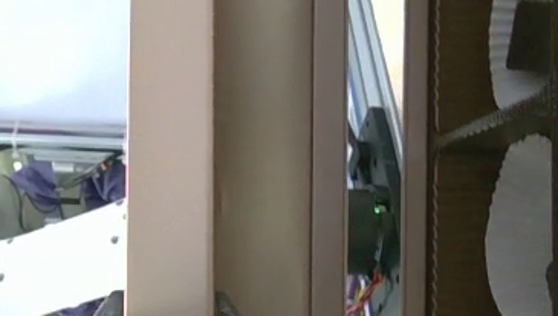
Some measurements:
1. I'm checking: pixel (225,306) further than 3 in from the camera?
yes
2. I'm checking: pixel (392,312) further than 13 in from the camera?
yes
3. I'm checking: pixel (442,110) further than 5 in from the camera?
yes
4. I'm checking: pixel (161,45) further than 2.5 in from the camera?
yes
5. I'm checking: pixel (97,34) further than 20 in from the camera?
yes
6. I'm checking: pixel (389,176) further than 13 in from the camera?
yes
